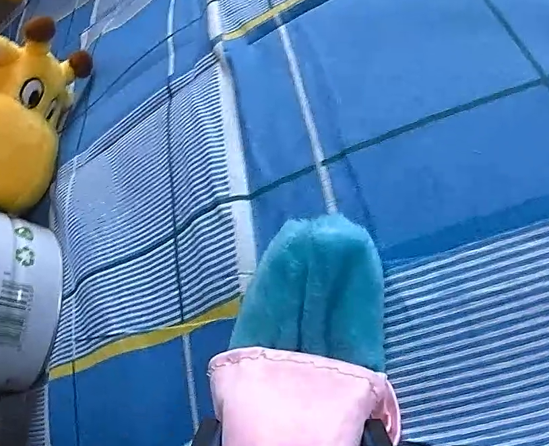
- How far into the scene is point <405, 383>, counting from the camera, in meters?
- 0.112 meters or so.
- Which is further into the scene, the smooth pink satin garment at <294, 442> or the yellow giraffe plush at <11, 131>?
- The yellow giraffe plush is more distant.
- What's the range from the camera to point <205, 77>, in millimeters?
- That's 222 millimeters.
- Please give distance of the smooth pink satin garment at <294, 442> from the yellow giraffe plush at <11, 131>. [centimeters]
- That's roughly 26.8 centimeters.
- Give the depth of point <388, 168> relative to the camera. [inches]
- Point <388, 168> sits about 5.7 inches away.
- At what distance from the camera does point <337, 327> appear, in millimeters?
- It's 114 millimeters away.
